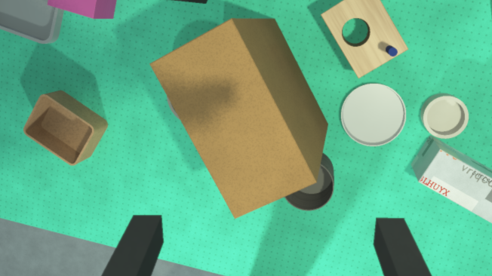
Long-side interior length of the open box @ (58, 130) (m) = 0.082
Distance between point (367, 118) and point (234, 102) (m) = 0.266
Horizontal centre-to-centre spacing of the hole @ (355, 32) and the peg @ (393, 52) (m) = 0.041
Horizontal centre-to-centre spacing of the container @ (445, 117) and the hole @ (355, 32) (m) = 0.152
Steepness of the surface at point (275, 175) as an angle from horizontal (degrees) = 0
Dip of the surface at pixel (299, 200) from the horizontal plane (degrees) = 88
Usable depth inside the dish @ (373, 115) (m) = 0.010
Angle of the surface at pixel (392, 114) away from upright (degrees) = 90
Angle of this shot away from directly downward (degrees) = 19
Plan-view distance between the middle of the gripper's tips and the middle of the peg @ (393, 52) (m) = 0.081
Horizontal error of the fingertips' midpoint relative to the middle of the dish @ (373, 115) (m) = 0.076
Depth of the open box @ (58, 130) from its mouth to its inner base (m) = 0.035
